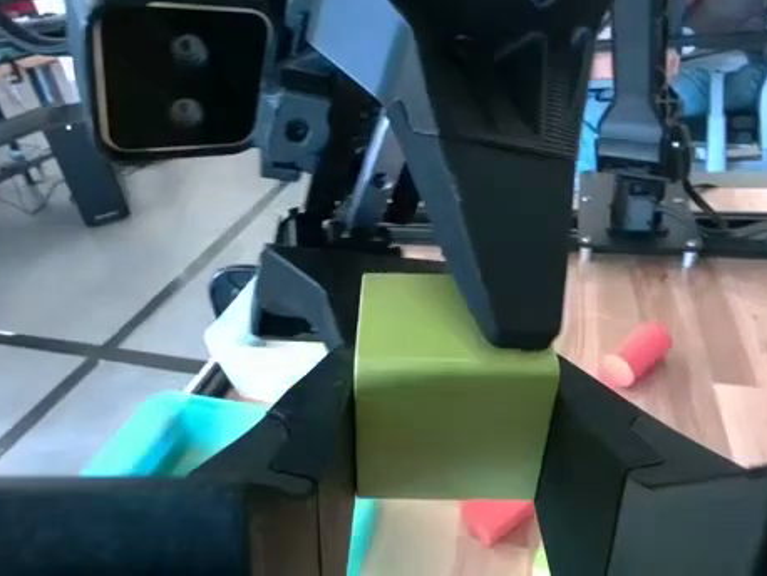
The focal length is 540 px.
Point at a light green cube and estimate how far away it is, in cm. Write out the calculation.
Position in the image: (451, 394)
Edge pixels: (355, 386), (556, 386)
Apparent size = 556 − 355 = 201 px
Real size ≈ 3.1 cm
Depth = focal length × real size / apparent size = 540 × 3.1 / 201 = 8.3 cm
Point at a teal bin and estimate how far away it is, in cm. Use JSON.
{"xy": [183, 426], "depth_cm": 42.0}
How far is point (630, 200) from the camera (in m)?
0.599
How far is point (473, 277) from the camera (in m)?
0.091
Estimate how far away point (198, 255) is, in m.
2.752
